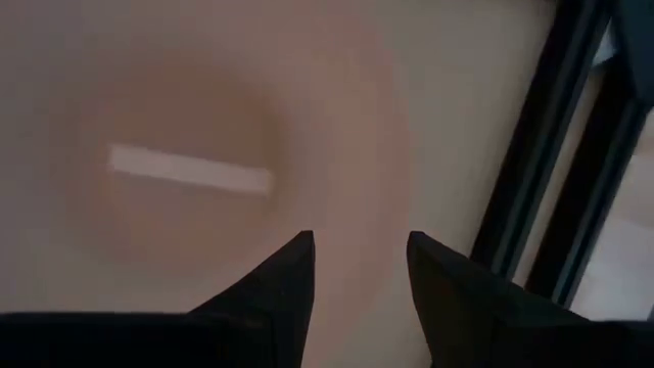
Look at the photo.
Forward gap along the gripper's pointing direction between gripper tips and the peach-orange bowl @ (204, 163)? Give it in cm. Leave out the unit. 6
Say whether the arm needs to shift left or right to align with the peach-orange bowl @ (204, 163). left
